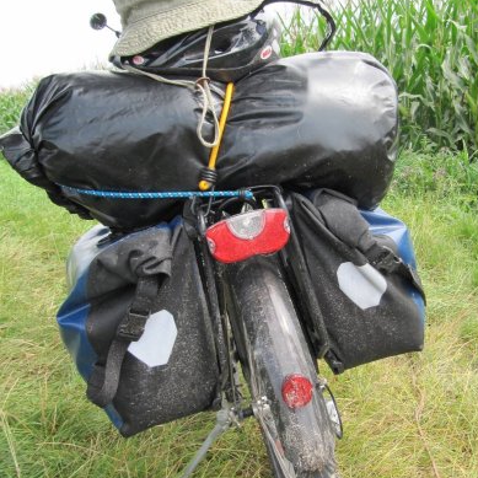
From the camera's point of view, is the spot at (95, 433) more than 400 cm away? No.
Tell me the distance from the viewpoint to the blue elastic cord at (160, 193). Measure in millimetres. About 1702 mm.
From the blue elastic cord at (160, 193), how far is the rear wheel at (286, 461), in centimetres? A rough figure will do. About 55 cm.
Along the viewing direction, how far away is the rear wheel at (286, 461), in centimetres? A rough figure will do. About 172 cm.
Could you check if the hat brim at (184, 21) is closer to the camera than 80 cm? No.
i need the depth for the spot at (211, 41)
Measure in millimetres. About 1773 mm.
